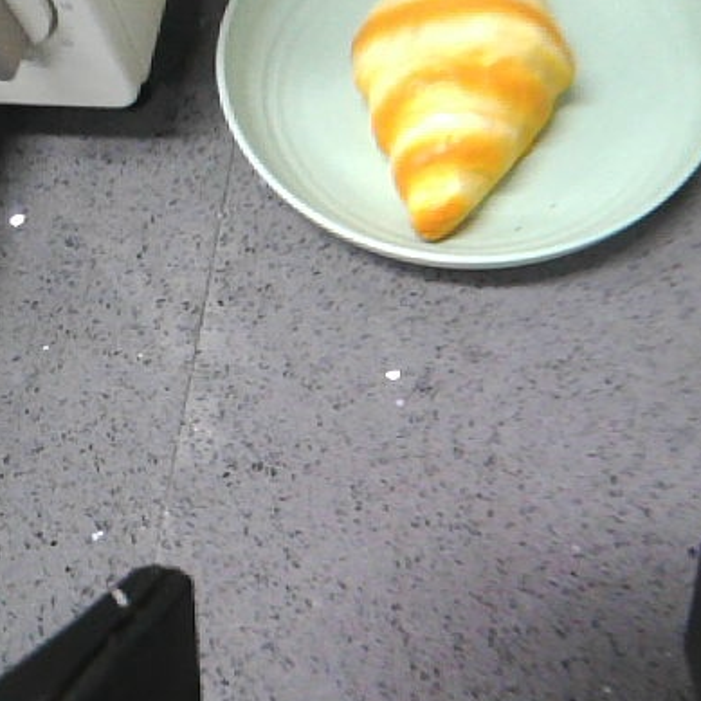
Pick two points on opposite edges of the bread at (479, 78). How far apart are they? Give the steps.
Physical size ≈ 7.6 cm
Endpoints: (371, 125), (565, 41)
Apparent size = √((565 − 371)² + (125 − 41)²) = 211 px
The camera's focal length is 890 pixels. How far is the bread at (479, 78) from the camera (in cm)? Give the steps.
Depth = focal length × physical size / apparent size = 890 × 7.6 / 211 = 32.1 cm
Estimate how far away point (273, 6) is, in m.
0.36
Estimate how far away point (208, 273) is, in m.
0.34
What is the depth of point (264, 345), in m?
0.32
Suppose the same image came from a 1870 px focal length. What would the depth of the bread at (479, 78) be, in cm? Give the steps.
Depth = focal length × physical size / apparent size = 1870 × 7.6 / 211 = 67.4 cm
